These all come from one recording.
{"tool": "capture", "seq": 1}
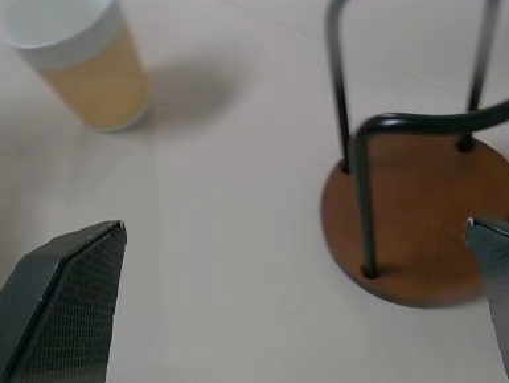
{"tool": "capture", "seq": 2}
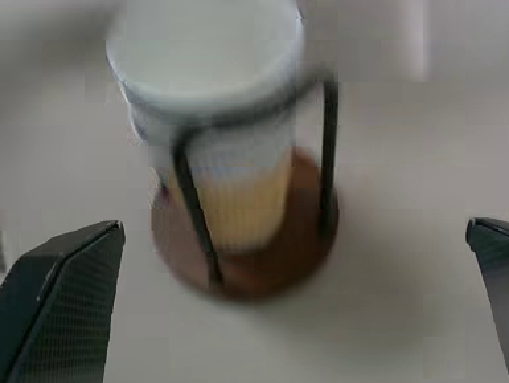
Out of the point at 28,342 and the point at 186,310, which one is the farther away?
The point at 186,310.
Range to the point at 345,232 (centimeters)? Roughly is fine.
28 cm.
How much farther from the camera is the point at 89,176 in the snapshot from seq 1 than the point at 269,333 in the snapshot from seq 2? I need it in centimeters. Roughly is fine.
6 cm.
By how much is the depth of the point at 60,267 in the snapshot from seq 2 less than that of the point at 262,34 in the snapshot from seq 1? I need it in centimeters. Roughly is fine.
28 cm.
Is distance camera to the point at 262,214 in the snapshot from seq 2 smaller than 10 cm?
No.
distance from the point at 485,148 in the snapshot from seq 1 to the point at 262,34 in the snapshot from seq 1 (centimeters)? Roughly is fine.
17 cm.
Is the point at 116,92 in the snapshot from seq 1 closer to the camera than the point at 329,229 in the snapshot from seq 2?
No.
